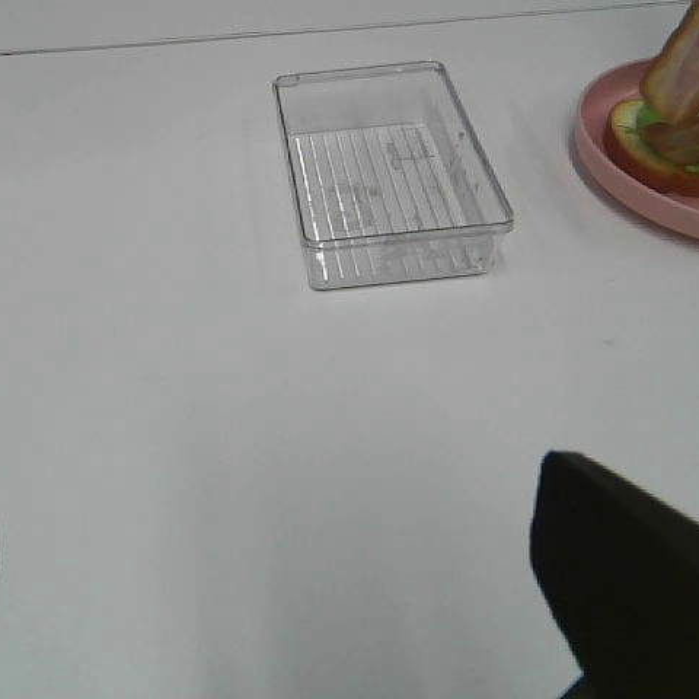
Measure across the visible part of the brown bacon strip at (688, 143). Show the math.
Physical size ≈ 2.7 cm
Opposite edges: (686, 126), (692, 163)
Size in pixels = √((692 - 686)² + (163 - 126)²) = 37 px
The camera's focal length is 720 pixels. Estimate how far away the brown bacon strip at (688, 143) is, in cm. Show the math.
Distance from the camera = focal length × physical size / size in pixels = 720 × 2.7 / 37 = 52.5 cm
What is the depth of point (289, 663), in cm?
33.2
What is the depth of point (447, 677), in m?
0.326
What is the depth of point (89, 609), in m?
0.351
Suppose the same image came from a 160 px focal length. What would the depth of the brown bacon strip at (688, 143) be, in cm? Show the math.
Distance from the camera = focal length × physical size / size in pixels = 160 × 2.7 / 37 = 11.7 cm
